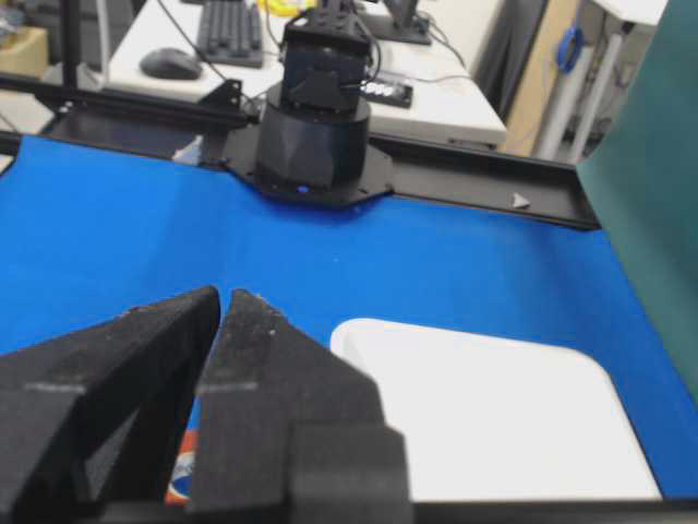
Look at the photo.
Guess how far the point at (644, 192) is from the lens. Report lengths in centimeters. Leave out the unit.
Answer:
74.1
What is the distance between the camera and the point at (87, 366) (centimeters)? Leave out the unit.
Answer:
7.9
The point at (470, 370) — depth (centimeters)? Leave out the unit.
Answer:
54.2
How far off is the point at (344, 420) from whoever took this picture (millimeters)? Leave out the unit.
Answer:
68
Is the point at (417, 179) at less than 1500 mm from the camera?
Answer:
yes
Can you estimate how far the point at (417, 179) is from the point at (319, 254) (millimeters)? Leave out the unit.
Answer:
241
